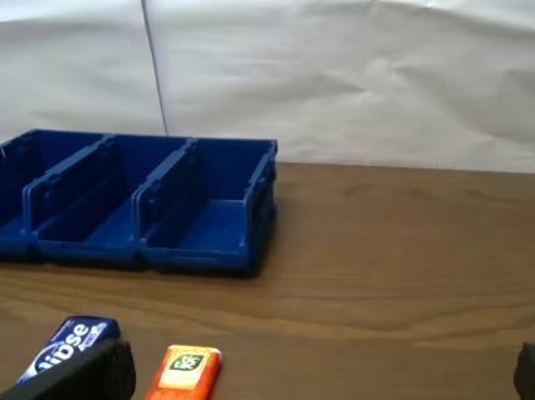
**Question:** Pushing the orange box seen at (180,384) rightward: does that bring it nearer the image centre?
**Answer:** yes

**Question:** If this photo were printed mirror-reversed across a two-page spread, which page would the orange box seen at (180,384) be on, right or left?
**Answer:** right

